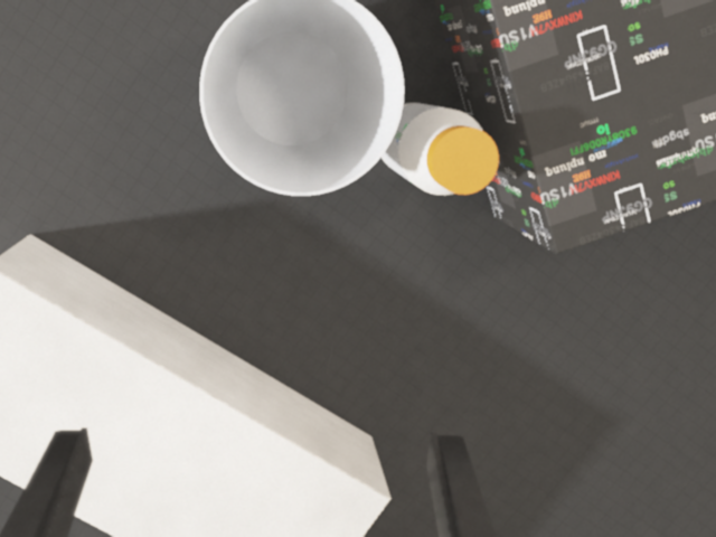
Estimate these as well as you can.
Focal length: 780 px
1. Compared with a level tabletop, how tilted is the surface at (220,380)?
around 90 degrees
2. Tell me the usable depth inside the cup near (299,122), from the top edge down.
around 11.0 cm
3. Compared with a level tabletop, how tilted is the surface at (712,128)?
around 0 degrees
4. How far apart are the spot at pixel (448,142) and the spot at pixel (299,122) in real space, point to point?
around 13.3 cm
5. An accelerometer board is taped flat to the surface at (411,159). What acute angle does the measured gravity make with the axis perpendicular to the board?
around 72 degrees
